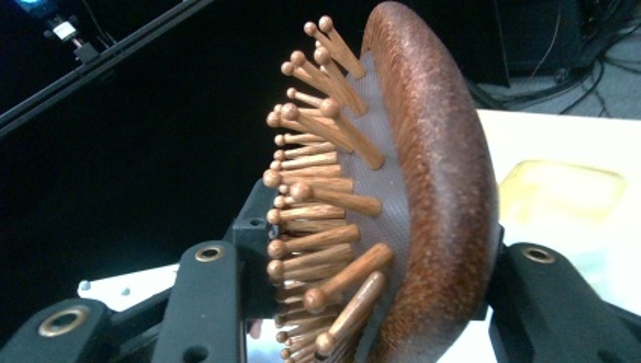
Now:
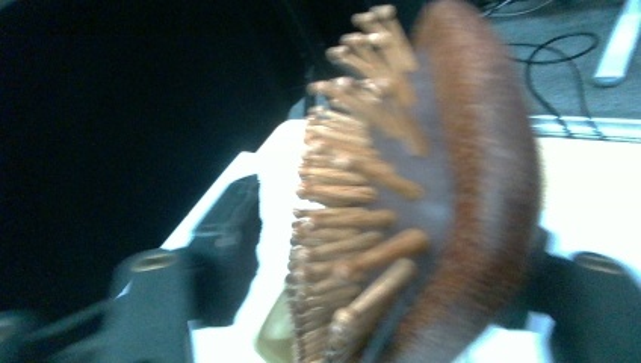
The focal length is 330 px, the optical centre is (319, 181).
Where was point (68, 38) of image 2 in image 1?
[238, 31]
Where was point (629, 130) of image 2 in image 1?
out of view
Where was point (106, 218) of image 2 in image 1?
[236, 183]
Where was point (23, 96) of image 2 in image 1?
[201, 74]
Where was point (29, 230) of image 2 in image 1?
[184, 181]
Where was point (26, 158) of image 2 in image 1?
[193, 123]
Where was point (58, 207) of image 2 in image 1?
[205, 167]
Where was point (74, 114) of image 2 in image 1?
[230, 93]
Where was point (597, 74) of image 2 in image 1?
out of view
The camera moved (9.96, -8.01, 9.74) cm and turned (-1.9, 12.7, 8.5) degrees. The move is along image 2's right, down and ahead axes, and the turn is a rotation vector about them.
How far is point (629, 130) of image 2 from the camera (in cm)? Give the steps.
In image 1: out of view, so can't triangulate
Depth ≈ 91.3 cm
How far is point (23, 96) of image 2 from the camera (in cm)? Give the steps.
In image 1: (201, 74)
Lens distortion: small
Corrected for the turn = (201, 74) rotated by (1.9, -12.7, -8.5) degrees = (90, 75)
Shift in x = 90 − 23 = 67 px
Pixels from centre = 90 − 319 = -229 px
Depth = (focal length × move right − pixels from centre × move ahead) / shift = (330 × 9.96 − (-229) × 9.74) / 67 = (3286.8 − (-2230.46)) / 67 = 5517.26 / 67 = 82.3 cm
